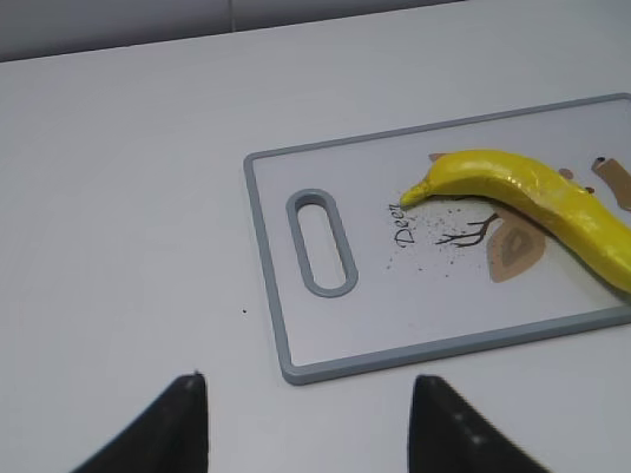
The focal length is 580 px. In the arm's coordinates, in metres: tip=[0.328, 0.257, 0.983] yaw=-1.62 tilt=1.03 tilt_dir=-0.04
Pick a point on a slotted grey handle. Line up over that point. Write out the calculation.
Slotted grey handle: pixel (321, 242)
Where the gripper would land: below the image
Offset right in the image ~ 0.012 m
Offset up in the image ~ 0.244 m
Image right, in the arm's axes = (cos(yaw), sin(yaw)) = (cos(-1.62), sin(-1.62)) = (-0.049, -0.999)
Image up, in the arm's axes = (-sin(yaw), cos(yaw)) = (0.999, -0.049)
Move = offset right * image right + offset up * image up = 0.012 * (-0.049, -0.999) + 0.244 * (0.999, -0.049) = (0.243, -0.024) m
Target = tip + move = (0.328, 0.257) + (0.243, -0.024) = (0.571, 0.233) m
Distance to move = sqrt(0.243**2 + (-0.024)**2) = 0.244 m
Lined up already (within 0.02 m)? 0.244 >= 0.02, so no
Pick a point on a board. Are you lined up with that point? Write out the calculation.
Board: pixel (389, 343)
Where the gripper would land: below the image
Offset right in the image ~ 0.056 m
Offset up in the image ~ 0.150 m
Image right, in the arm's axes = (cos(yaw), sin(yaw)) = (cos(-1.62), sin(-1.62)) = (-0.049, -0.999)
Image up, in the arm's axes = (-sin(yaw), cos(yaw)) = (0.999, -0.049)
Move = offset right * image right + offset up * image up = 0.056 * (-0.049, -0.999) + 0.150 * (0.999, -0.049) = (0.147, -0.063) m
Target = tip + move = (0.328, 0.257) + (0.147, -0.063) = (0.475, 0.194) m
Distance to move = sqrt(0.147**2 + (-0.063)**2) = 0.160 m
Lined up (within 0.02 m)? 0.160 >= 0.02, so no
